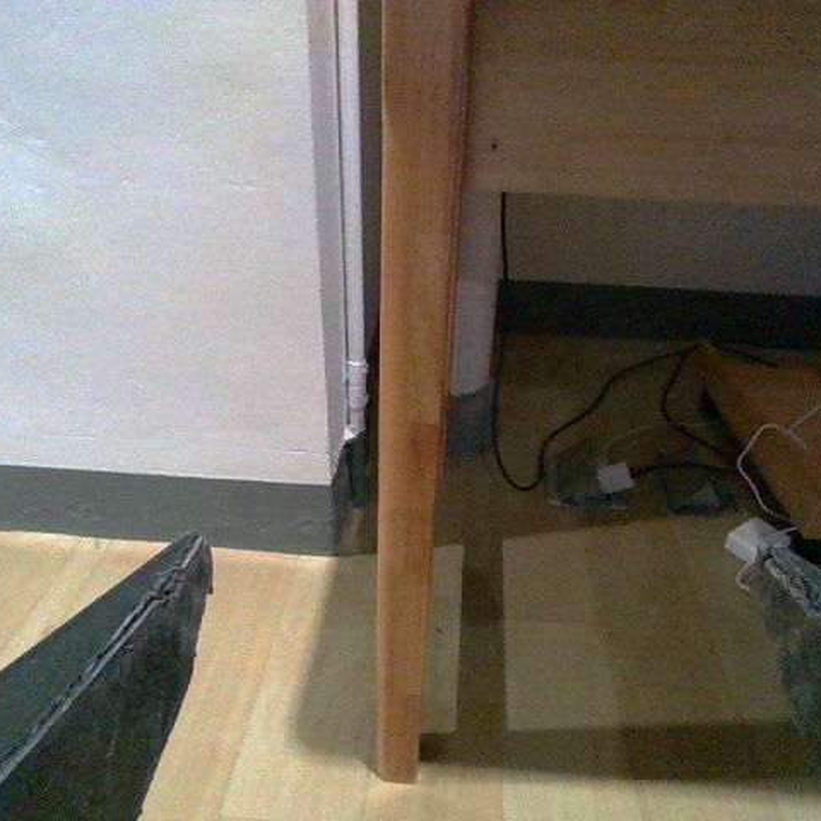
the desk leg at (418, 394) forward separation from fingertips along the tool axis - 28.9 centimetres.
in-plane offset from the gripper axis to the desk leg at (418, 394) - Left 1.0 centimetres / down 12.4 centimetres.
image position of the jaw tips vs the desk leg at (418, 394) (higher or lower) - Lower.
